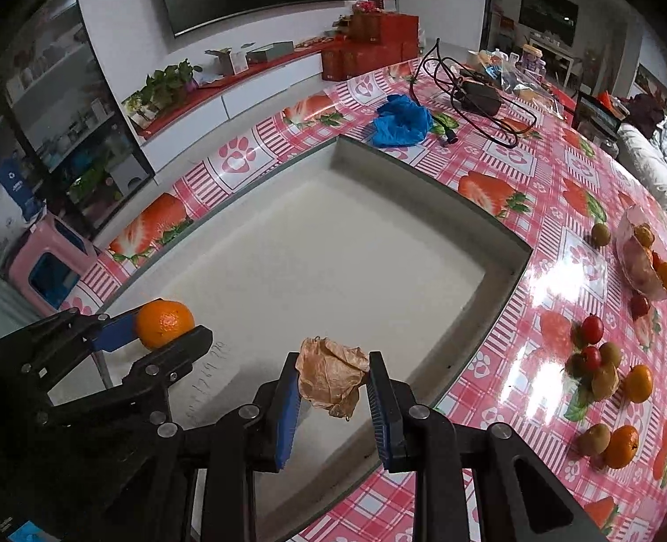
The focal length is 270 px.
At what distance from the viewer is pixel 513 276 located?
170mm

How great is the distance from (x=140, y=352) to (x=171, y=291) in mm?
57

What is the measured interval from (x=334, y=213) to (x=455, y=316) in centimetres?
12.8

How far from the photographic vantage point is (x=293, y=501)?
4.53 inches

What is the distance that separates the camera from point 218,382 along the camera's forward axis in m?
0.16

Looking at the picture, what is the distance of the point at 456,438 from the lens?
5.9cm

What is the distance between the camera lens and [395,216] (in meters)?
0.22

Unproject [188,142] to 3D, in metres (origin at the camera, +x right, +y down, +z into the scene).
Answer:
(-0.789, -0.719, 1.232)

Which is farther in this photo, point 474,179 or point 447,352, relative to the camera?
point 474,179

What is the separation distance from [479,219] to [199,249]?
0.22 m

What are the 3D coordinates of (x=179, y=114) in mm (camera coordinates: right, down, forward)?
(-791, -825, 1082)

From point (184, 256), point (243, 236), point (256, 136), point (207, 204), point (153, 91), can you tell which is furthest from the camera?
point (153, 91)

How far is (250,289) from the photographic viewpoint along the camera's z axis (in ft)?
0.64

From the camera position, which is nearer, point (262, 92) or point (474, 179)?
point (474, 179)

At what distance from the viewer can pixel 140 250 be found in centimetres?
21.3

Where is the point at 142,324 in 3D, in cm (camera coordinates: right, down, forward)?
(-10.3, 2.7, 11.9)

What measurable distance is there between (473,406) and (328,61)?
7.468 ft

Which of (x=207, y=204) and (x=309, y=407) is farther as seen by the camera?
(x=207, y=204)

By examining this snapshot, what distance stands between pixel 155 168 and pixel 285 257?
1395 mm

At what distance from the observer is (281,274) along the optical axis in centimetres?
19.9

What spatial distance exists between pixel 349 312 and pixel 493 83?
3.030ft

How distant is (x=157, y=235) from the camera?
0.727 ft

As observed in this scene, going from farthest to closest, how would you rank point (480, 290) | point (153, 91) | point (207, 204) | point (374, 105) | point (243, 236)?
point (153, 91), point (374, 105), point (207, 204), point (243, 236), point (480, 290)
